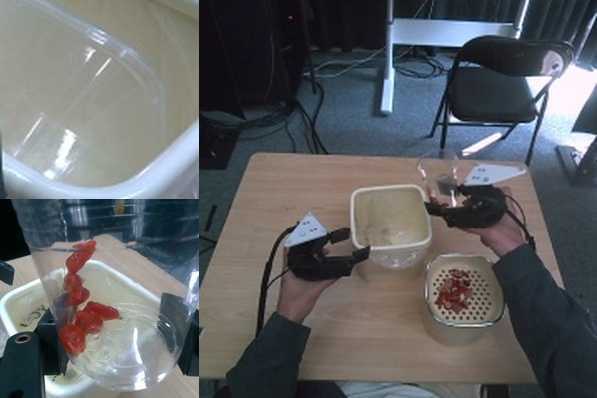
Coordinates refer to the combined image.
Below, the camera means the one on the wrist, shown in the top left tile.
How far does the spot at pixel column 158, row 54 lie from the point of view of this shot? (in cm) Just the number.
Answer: 24.4
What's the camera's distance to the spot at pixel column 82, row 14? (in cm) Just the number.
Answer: 26.2
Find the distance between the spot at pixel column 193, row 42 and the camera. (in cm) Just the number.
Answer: 23.0
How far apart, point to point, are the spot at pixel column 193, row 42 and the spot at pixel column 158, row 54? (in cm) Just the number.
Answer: 2.2
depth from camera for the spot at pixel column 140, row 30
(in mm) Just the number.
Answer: 247
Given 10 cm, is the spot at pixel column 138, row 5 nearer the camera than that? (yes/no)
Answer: No
